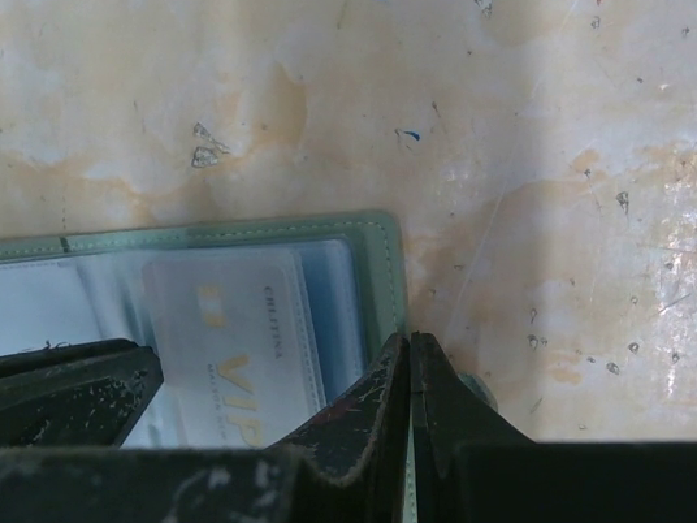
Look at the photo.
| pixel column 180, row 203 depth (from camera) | 16.7 centimetres |
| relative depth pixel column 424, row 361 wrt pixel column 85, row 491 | 8.5 centimetres |
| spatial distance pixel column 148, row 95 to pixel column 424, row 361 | 10.6 centimetres |
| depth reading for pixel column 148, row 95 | 16.3 centimetres |
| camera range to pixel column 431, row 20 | 13.3 centimetres |
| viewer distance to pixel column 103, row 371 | 15.7 centimetres |
